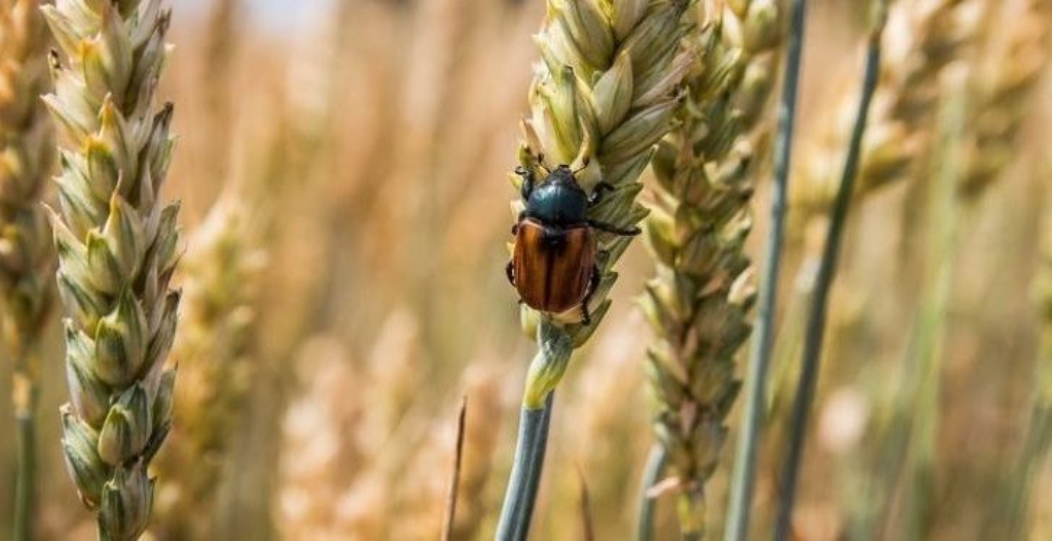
How far into the scene is the beetle near x=557, y=242, counting from the camera?
A: 3.6 in
B: 6.9 in
=> B
Quick one: depth of point x=627, y=38?
A: 1.5 in
B: 12.1 in
C: 3.0 in
D: 6.1 in
=> D
Does the gap between the lens and point x=149, y=198 exceed 13 in?
A: Yes
B: No
=> B
distance camera point x=695, y=233
A: 6.9 in
B: 11.2 in
=> A
